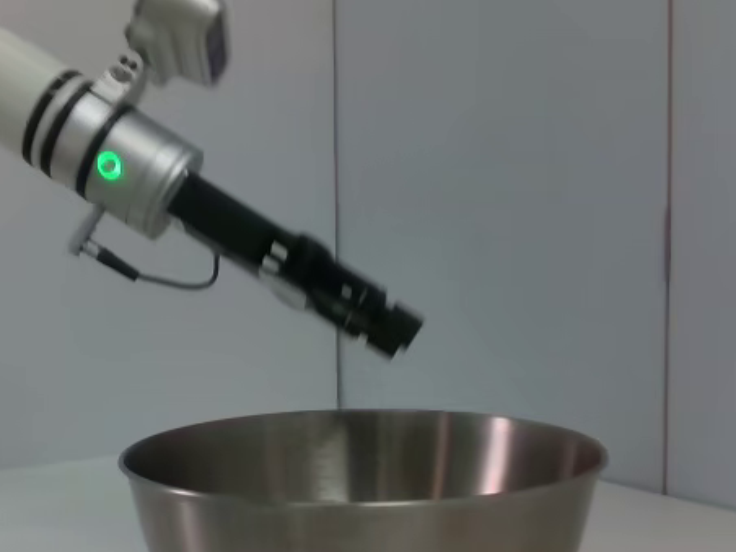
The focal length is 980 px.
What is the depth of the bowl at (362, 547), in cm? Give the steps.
Actual size ≈ 17.8 cm
Opposite edges: (148, 547), (578, 547)
Size in the image = 578 - 148 = 430 px
Distance from the camera = focal length * actual size / size in the image = 980 * 17.8 / 430 = 40.6 cm
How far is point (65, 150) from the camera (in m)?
0.51
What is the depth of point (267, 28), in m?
0.93
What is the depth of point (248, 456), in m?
0.55
